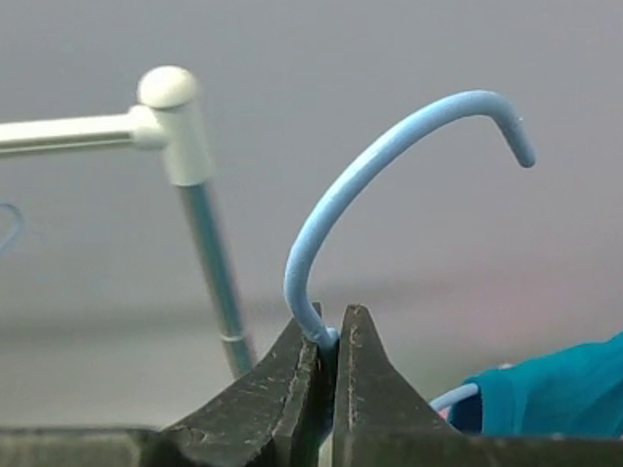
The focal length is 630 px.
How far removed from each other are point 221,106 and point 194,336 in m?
0.304

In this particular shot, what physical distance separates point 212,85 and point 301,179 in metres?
0.130

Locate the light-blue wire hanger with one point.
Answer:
(367, 173)

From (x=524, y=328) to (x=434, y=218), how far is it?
0.737ft

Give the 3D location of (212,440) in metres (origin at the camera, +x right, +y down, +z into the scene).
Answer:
(-0.011, 0.023, 0.071)

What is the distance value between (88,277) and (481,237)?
17.20 inches

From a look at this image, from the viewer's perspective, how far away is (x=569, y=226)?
69.5 centimetres

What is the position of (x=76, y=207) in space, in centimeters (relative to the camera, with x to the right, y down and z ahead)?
(-23.7, -2.7, 65.4)

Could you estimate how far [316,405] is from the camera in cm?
8.6

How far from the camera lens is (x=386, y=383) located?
9.4 cm

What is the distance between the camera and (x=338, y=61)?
0.571 m

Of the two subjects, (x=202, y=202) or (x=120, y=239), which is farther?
(x=120, y=239)

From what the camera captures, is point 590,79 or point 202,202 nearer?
point 202,202

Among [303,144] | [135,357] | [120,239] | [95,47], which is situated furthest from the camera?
[135,357]

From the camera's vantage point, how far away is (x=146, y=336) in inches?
30.01

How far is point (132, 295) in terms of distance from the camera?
0.725m

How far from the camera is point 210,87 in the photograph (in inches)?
22.83

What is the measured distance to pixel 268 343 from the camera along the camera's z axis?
0.777 meters
